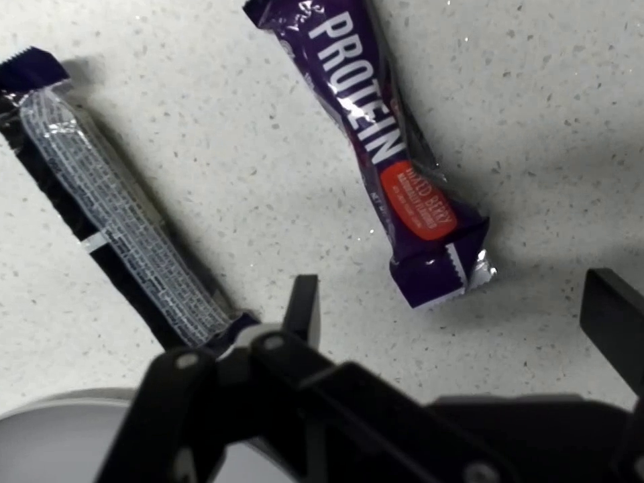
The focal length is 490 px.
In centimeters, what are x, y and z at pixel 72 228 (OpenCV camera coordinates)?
(-11.2, -0.6, 23.1)

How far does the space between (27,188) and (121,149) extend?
0.176 feet

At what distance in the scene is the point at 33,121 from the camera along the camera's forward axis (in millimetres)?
217

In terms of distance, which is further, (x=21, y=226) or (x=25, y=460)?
(x=25, y=460)

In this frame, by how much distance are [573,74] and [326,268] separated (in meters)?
0.138

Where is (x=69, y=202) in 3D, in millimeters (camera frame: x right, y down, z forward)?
(-111, -17, 225)

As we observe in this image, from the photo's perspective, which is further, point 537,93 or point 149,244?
point 149,244

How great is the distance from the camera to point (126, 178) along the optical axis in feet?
0.732

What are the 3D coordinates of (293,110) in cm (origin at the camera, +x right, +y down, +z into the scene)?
(-1.2, -5.8, 21.6)

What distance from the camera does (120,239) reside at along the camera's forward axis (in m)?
0.227

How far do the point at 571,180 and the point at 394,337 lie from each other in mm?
111

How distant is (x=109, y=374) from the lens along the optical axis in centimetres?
27.7

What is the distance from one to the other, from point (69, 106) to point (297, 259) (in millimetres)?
116

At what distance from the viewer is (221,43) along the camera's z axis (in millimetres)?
211

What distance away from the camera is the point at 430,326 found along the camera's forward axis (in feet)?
0.790

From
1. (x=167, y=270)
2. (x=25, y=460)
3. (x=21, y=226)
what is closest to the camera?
(x=167, y=270)

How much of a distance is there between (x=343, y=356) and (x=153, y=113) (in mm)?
148

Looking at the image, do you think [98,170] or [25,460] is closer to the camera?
[98,170]

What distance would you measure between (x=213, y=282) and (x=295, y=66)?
111 millimetres

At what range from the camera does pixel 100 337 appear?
0.886 ft

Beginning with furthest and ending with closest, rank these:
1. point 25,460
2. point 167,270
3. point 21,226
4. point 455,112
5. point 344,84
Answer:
point 25,460 > point 21,226 > point 167,270 > point 455,112 > point 344,84

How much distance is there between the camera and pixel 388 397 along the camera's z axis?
0.285 ft

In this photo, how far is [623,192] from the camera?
20.6 centimetres
